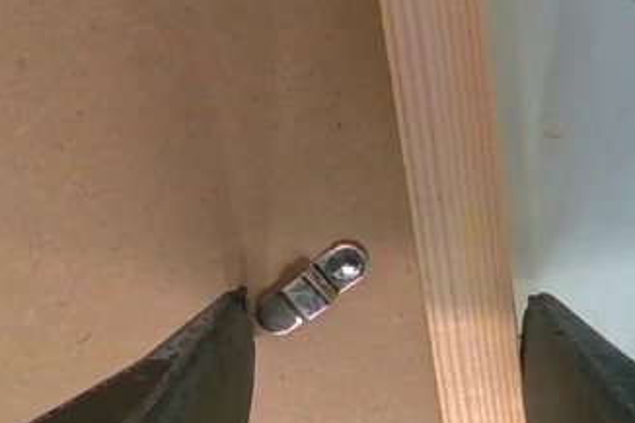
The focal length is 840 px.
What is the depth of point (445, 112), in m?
0.130
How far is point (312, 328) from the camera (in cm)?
15.3
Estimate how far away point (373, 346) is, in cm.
15.5
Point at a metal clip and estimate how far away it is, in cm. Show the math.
Position in the image: (334, 273)
Edges: (264, 327), (364, 250)
Span in the image = sqrt((364 - 264)^2 + (327 - 250)^2) = 126 px
Actual span ≈ 2.4 cm
Distance from the camera = focal length * actual span / span in the image = 840 * 2.4 / 126 = 16.0 cm
